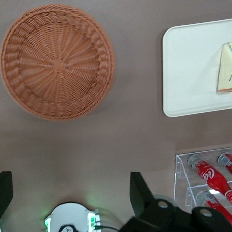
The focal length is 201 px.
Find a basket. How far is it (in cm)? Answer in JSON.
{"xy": [57, 61], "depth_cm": 54.4}
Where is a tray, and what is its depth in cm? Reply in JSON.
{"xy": [184, 76], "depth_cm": 59.4}
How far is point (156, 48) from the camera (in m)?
0.56
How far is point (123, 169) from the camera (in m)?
0.69
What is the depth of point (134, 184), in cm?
13.0
